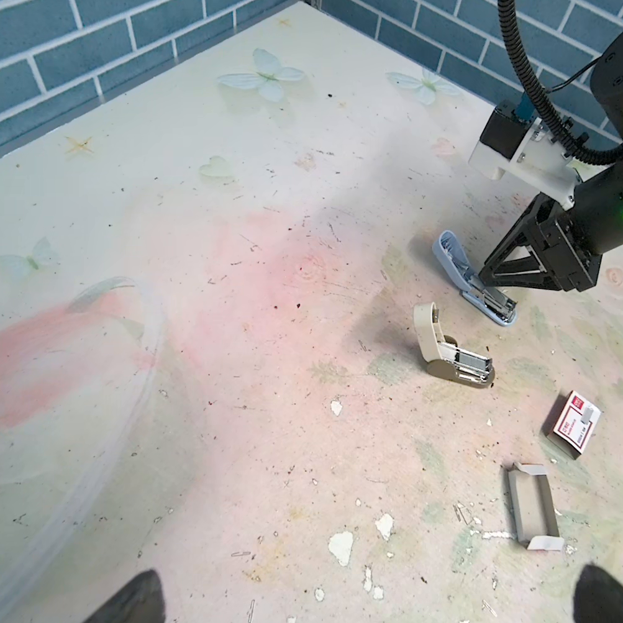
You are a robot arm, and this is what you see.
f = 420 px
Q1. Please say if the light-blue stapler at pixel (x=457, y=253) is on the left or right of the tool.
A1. Right.

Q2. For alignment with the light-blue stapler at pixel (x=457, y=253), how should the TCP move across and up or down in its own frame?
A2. 10.4 cm right, then 3.4 cm down.

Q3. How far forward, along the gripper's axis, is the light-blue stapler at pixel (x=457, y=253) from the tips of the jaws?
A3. 38.2 cm.

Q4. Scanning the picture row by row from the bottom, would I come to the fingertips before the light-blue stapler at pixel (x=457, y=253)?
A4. Yes.

